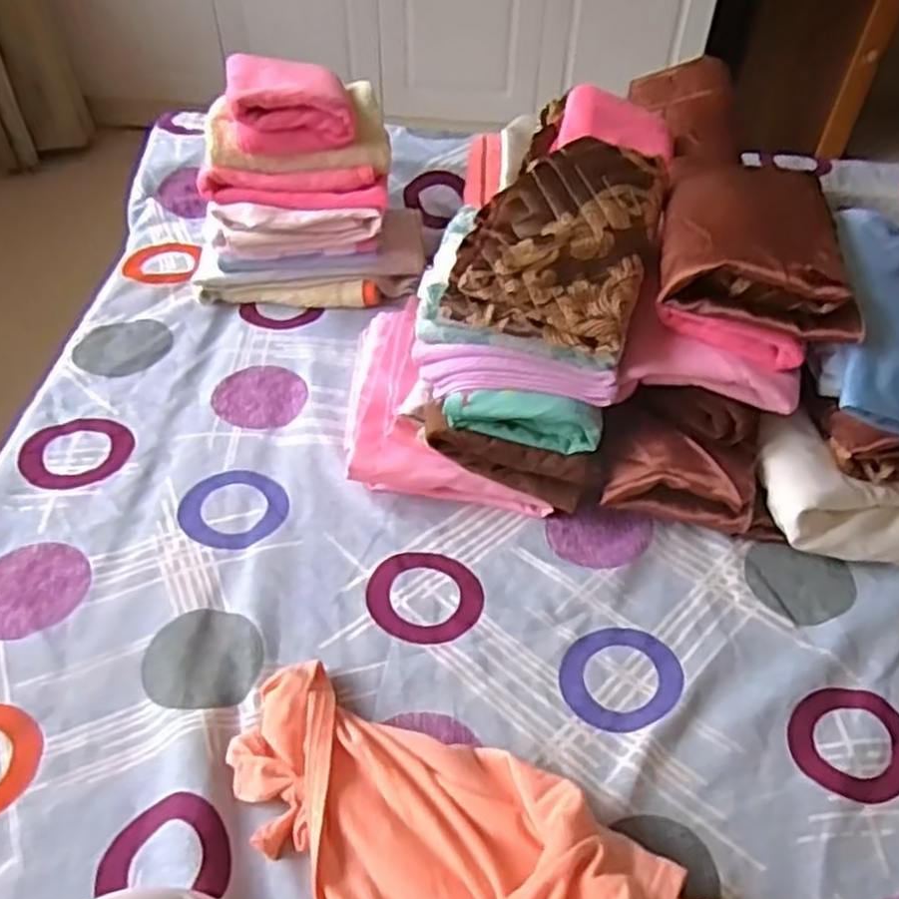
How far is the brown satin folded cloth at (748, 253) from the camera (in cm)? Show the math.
Opposite edges: (658, 301), (856, 303)
Actual size ≈ 16.4 cm
Size in pixels = √((856 - 658)² + (303 - 301)²) = 198 px
Focal length ≈ 790 px
Distance from the camera = focal length × actual size / size in pixels = 790 × 16.4 / 198 = 65.4 cm
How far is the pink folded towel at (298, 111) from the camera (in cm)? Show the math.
Opposite edges: (227, 104), (352, 104)
Actual size ≈ 12.8 cm
Size in pixels = 352 - 227 = 125 px
Distance from the camera = focal length × actual size / size in pixels = 790 × 12.8 / 125 = 80.9 cm
